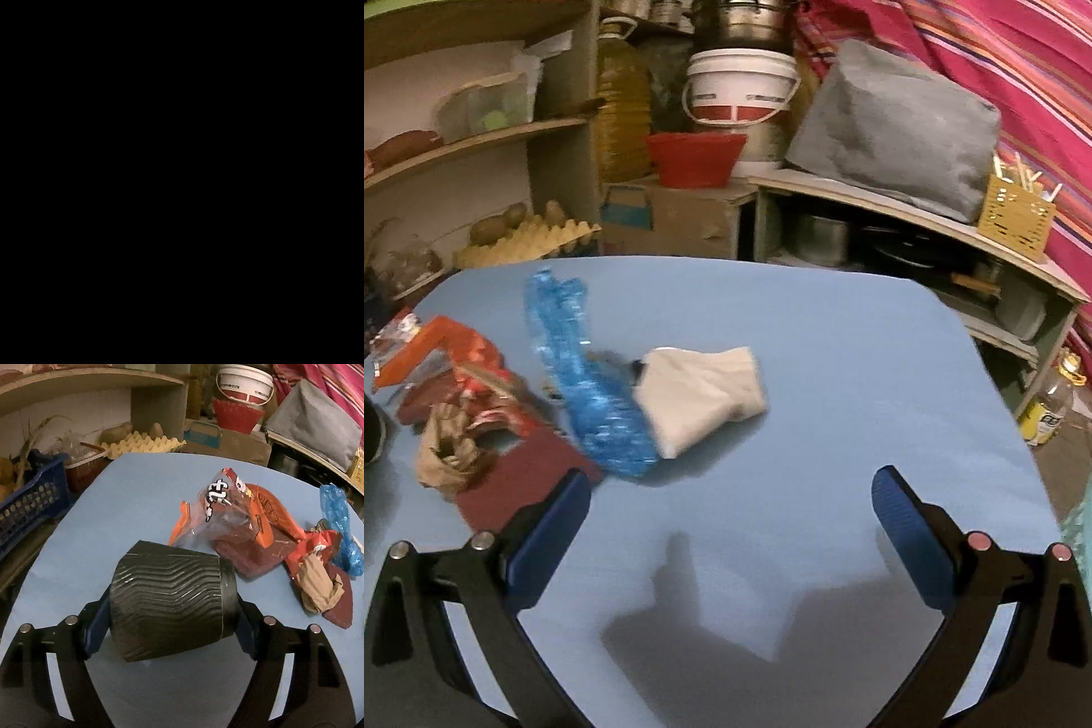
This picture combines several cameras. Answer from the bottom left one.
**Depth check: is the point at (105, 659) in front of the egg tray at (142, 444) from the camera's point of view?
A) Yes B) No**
A) Yes

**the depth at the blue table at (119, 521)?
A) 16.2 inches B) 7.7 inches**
B) 7.7 inches

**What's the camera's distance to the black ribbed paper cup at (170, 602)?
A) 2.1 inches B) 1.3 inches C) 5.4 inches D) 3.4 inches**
D) 3.4 inches

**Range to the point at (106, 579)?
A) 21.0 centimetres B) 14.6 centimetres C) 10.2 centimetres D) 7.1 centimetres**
B) 14.6 centimetres

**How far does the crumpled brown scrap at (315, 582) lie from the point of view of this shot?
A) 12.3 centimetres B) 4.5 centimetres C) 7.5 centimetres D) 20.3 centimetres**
A) 12.3 centimetres

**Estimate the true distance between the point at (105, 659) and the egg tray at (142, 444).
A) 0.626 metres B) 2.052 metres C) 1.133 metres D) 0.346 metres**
A) 0.626 metres

